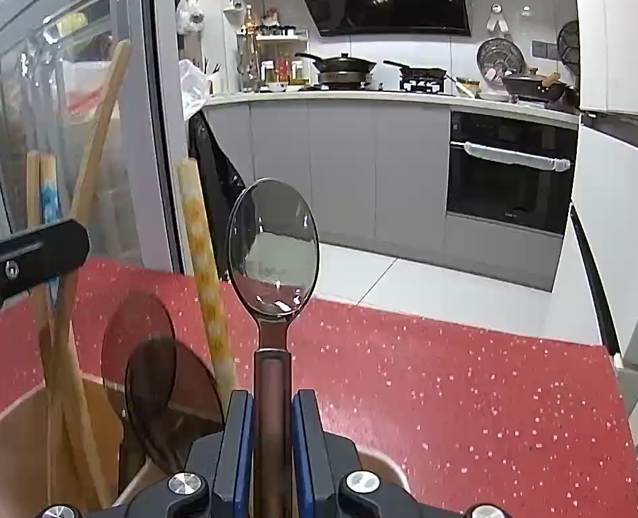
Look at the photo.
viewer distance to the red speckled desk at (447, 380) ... 349 mm
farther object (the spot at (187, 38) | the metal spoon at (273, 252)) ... the spot at (187, 38)
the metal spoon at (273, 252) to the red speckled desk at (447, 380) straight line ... 272 mm
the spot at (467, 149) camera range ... 1609 mm
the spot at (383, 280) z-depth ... 1783 mm
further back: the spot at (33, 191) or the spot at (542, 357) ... the spot at (542, 357)
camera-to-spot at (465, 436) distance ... 284 mm
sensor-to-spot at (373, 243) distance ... 2010 mm
